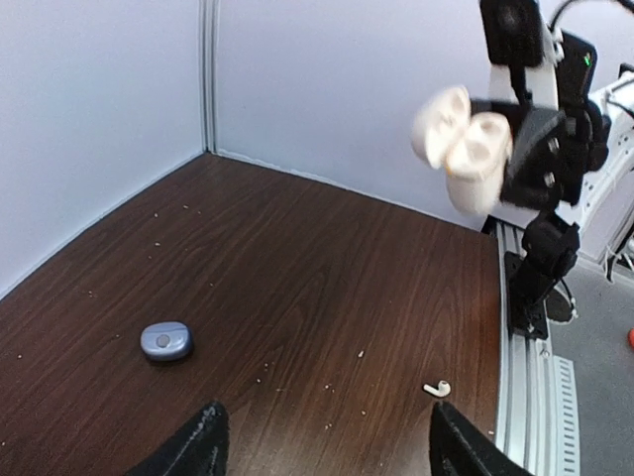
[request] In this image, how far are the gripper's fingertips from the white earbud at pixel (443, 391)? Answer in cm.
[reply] 30.6 cm in a straight line.
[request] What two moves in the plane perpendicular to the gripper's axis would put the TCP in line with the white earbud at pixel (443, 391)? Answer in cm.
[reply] Move 13.2 cm right and 20.5 cm down.
